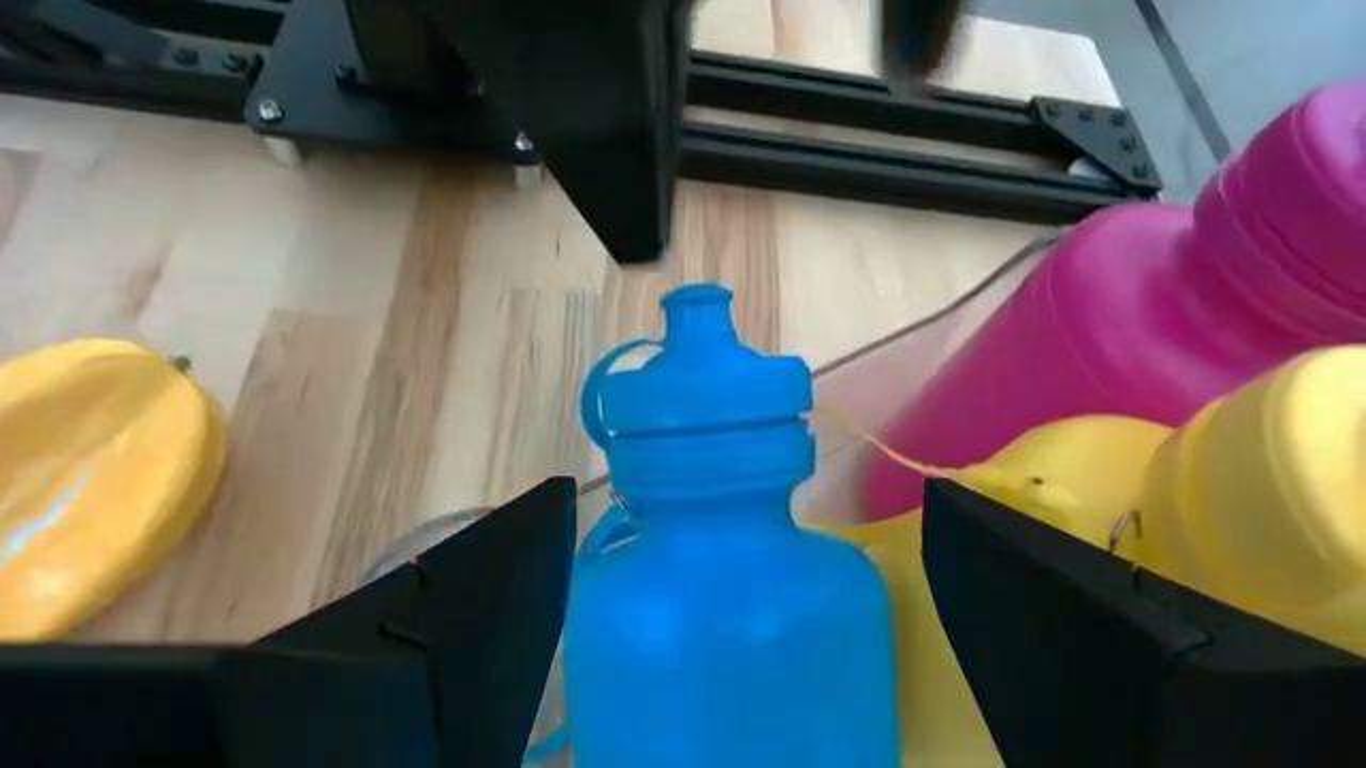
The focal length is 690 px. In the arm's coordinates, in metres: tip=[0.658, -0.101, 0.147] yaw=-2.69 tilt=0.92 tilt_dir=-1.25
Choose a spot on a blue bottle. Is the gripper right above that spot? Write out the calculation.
Blue bottle: pixel (726, 598)
Going straight down, the gripper lands at: (718, 551)
Error right in the picture ≈ 0.001 m
Error up in the picture ≈ -0.008 m
Picture right, in the arm's axes = (cos(yaw), sin(yaw)) = (cos(-2.69), sin(-2.69)) = (-0.900, -0.436)
Picture up, in the arm's axes = (-sin(yaw), cos(yaw)) = (0.436, -0.900)
Move = error right × picture right + error up × picture up = 0.001 × (-0.900, -0.436) + (-0.008) × (0.436, -0.900) = (-0.004, 0.007) m
Target = tip + move = (0.658, -0.101) + (-0.004, 0.007) = (0.654, -0.094) m
Distance to move = √((-0.004)² + 0.007²) = 0.008 m
Lined up (within 0.02 m)? 0.008 < 0.02, so yes
